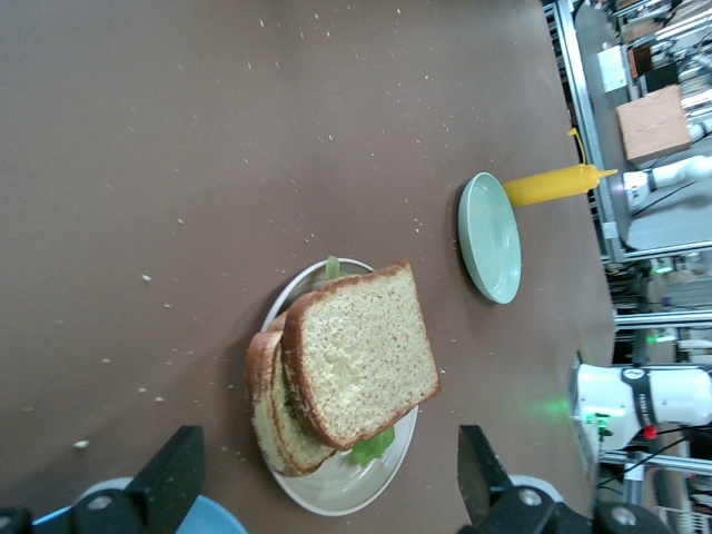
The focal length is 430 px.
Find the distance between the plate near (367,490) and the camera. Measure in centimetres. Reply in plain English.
Approximately 36.1cm.
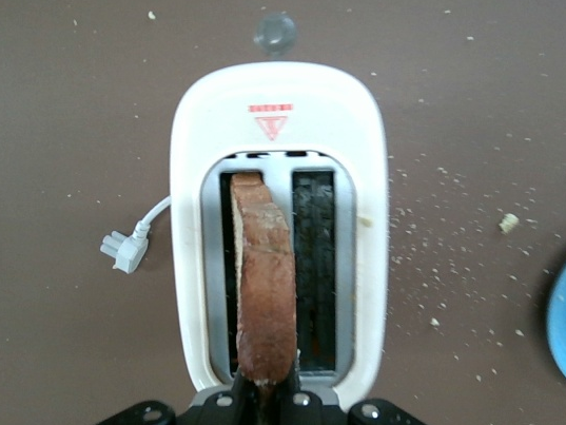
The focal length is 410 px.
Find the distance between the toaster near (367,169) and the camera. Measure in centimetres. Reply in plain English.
Approximately 23.1cm.
